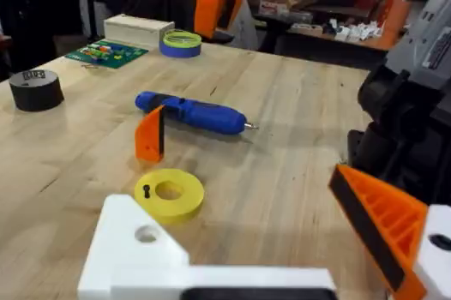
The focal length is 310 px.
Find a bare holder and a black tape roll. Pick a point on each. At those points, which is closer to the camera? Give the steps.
Bare holder: at (134, 249), depth ~ 12.3 cm
Black tape roll: at (35, 89), depth ~ 55.7 cm
Compare the depths: 12.3 < 55.7
Closer: bare holder
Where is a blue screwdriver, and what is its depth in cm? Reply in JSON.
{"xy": [194, 111], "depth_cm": 53.5}
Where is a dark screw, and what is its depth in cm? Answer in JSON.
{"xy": [146, 190], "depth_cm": 38.3}
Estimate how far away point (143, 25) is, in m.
0.915
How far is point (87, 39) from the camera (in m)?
2.391
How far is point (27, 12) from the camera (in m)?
1.939
